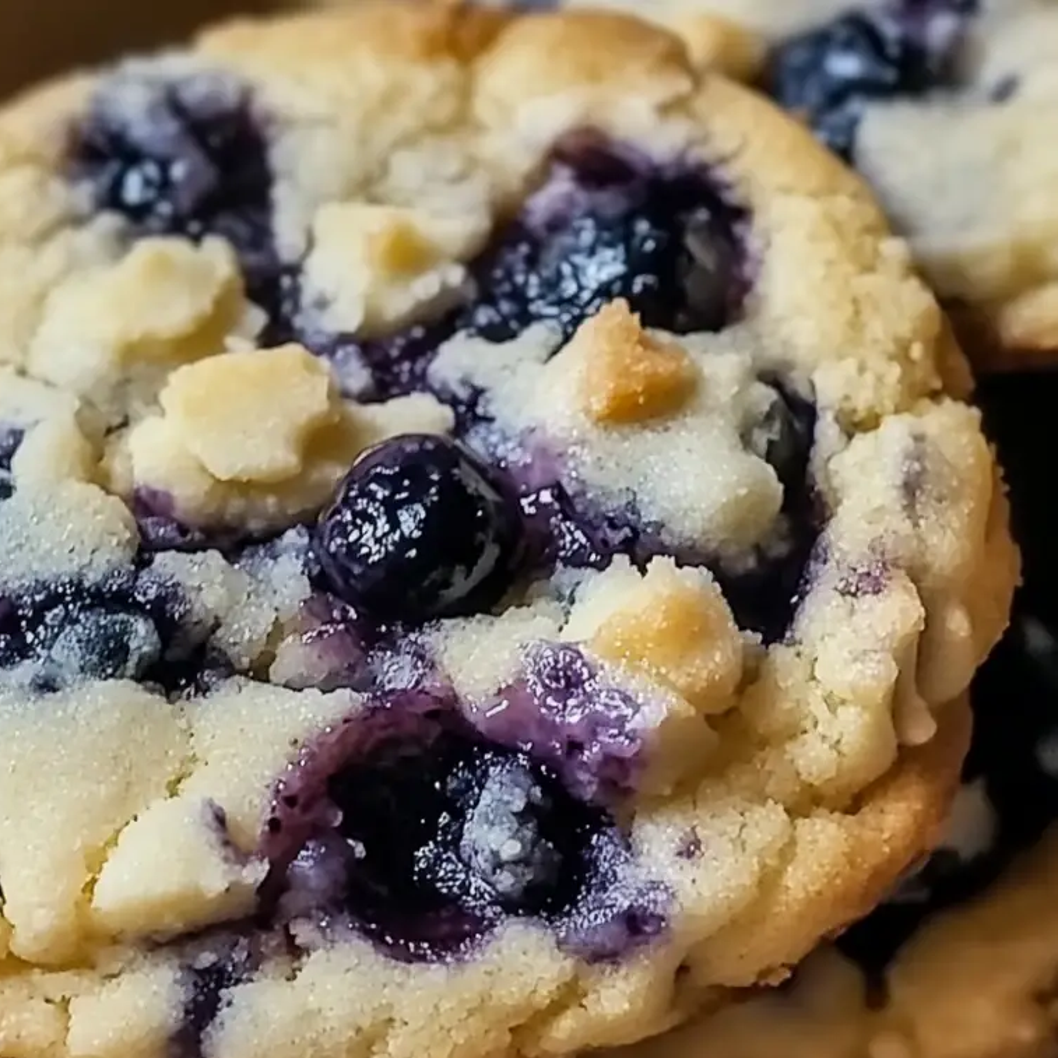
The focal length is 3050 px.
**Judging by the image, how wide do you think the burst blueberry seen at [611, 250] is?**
Just about 1.6cm.

